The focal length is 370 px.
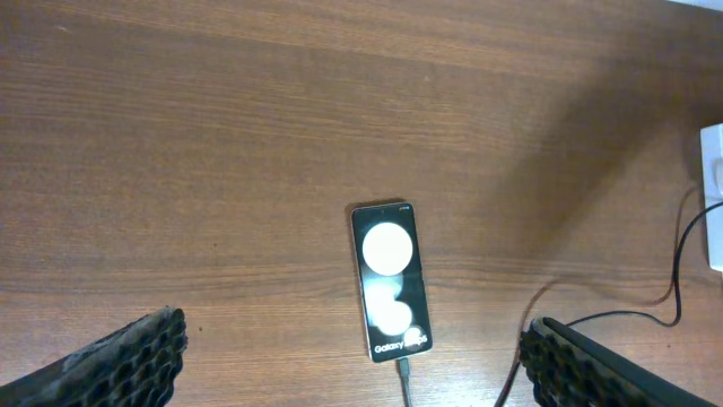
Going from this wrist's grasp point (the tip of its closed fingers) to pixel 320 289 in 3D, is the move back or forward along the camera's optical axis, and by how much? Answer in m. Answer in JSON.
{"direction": "forward", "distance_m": 0.290}

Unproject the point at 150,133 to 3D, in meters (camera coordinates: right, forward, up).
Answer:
(-0.210, 0.362, 0.070)

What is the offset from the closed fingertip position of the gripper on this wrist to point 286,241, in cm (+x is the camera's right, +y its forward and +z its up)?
(-7.8, 28.7, -0.5)

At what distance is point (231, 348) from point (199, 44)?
0.313m

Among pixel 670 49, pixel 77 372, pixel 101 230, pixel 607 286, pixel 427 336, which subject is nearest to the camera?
pixel 77 372

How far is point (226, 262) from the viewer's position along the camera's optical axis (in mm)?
367

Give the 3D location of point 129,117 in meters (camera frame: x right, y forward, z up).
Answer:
(-0.230, 0.359, 0.086)

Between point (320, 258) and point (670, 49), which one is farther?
point (670, 49)

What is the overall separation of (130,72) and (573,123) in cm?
52.6

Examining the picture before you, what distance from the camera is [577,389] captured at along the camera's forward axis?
8.0 centimetres

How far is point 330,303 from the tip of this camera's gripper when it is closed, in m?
0.301

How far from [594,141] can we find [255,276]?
463 millimetres

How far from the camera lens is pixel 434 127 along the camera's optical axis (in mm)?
435

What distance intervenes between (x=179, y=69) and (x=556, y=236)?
476mm

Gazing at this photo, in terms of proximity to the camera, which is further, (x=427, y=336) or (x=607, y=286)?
(x=607, y=286)

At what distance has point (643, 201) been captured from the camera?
1.632 feet

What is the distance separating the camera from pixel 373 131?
417mm

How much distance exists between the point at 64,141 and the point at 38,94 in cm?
5.0

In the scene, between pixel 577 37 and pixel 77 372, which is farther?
pixel 577 37

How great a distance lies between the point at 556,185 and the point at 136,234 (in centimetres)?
48.3

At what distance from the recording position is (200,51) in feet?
1.250

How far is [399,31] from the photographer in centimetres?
43.7

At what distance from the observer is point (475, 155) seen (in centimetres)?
44.4

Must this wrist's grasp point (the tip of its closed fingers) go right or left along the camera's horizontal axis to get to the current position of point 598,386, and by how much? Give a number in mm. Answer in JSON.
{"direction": "right", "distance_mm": 48}

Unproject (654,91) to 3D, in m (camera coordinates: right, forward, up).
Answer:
(0.422, 0.523, 0.163)

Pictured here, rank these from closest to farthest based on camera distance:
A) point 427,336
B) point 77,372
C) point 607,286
point 77,372 → point 427,336 → point 607,286

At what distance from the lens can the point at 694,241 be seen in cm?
51.1
